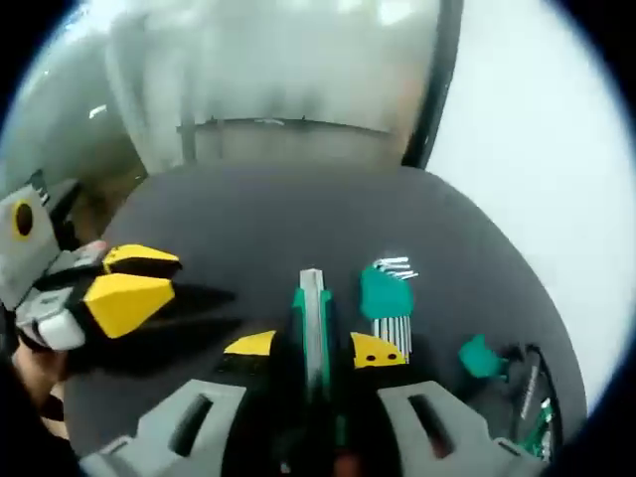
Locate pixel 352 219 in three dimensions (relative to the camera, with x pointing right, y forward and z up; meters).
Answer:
(0.043, 0.248, 0.022)

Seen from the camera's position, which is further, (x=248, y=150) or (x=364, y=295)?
(x=248, y=150)

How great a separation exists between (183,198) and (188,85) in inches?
12.13

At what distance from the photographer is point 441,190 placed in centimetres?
38.7

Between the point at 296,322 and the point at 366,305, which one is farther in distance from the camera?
the point at 366,305

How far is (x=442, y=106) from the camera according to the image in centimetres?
41.9

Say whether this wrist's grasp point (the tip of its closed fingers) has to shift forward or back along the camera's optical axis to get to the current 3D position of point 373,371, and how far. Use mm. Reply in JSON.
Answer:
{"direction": "back", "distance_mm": 57}

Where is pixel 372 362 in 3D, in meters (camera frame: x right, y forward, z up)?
(0.024, 0.076, -0.053)

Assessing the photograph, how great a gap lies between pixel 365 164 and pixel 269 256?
318 mm

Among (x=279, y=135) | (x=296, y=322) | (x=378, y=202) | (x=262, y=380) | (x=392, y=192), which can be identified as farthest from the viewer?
(x=279, y=135)

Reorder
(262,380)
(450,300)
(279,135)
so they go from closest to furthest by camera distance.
1. (262,380)
2. (450,300)
3. (279,135)

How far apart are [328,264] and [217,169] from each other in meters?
0.254

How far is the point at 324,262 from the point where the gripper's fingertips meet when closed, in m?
0.069

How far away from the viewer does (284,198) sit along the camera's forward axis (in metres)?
0.263

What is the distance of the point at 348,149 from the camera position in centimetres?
51.9

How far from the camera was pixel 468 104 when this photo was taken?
34.2 cm

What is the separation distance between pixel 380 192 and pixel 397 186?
0.061 meters

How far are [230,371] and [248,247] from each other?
0.133m

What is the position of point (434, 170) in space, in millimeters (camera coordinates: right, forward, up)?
(341, 514, 194)

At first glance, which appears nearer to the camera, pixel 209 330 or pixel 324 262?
pixel 209 330

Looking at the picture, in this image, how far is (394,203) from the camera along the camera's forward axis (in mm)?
298

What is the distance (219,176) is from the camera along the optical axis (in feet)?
0.947

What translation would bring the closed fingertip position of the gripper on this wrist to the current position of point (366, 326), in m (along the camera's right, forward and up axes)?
(0.026, 0.015, -0.010)

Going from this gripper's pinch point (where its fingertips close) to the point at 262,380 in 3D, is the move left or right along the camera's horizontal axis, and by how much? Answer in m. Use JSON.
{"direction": "left", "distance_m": 0.031}

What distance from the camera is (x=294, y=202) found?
25.9 centimetres

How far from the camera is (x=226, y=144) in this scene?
0.434 m

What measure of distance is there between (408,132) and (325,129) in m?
0.254
